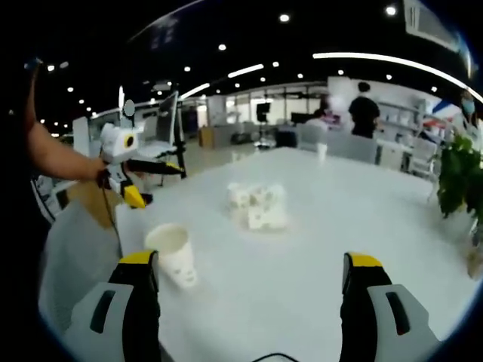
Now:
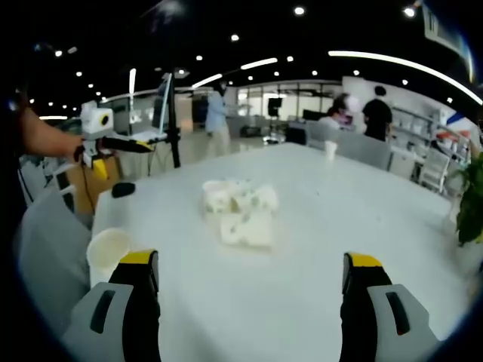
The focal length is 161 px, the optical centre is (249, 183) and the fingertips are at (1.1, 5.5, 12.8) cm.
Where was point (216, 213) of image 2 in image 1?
[240, 208]
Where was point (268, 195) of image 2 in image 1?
[279, 190]
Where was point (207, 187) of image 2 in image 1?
[231, 187]
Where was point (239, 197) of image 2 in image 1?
[256, 194]
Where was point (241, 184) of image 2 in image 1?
[253, 185]
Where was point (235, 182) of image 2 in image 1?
[248, 184]
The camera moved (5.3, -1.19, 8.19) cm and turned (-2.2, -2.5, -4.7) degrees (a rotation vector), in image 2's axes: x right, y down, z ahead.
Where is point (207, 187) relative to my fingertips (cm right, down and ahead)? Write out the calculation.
In image 1: (231, 187)
Lens distortion: small
Corrected for the turn = (231, 187) rotated by (2.2, 2.5, 4.7) degrees = (238, 180)
Shift in x = 238 - 207 = 31 px
Pixels from centre = 238 - 249 = -11 px
Depth = (focal length * move right - pixels from centre * move ahead) / shift = (161 * 5.3 - (-11) * 8.19) / 31 = (853.3 - (-90.09)) / 31 = 943.39 / 31 = 30.4 cm
Right of the camera: about -8.2 cm
Down from the camera: about 0.7 cm
Offset = (right, down, depth) - fingertips = (-8.2, 0.7, 30.4) - (1.1, 5.5, 12.8) = (-9.3, -4.8, 17.6) cm
Would closing now pinch that exact spot? no
